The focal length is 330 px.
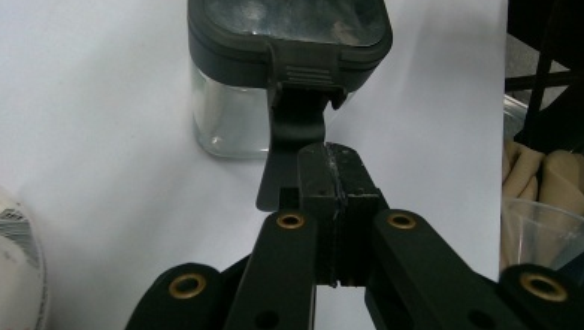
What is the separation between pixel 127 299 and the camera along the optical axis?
0.14 m

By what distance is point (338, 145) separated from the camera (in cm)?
9.8

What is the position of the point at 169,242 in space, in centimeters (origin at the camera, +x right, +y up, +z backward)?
(-5.8, -3.7, -15.4)

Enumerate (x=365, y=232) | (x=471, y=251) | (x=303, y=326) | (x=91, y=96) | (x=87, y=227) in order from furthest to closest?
(x=471, y=251) → (x=91, y=96) → (x=87, y=227) → (x=365, y=232) → (x=303, y=326)

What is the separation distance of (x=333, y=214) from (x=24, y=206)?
146 mm

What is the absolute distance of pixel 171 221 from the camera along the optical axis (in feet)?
0.52

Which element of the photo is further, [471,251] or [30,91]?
[471,251]

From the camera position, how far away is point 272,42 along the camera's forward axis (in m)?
0.10

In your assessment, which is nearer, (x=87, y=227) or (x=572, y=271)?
(x=87, y=227)

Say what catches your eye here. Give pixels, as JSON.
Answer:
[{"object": "clear plastic funnel", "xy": [544, 226]}]

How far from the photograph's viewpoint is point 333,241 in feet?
0.27

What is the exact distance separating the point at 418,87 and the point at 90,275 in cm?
23.1

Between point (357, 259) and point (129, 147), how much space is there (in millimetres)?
136

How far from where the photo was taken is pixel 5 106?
16.0 cm

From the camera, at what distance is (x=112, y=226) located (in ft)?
0.49

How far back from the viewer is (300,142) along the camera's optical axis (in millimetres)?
95

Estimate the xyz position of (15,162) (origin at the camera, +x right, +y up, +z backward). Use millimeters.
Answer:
(-130, 1, -151)

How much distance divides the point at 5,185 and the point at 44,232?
0.03 metres
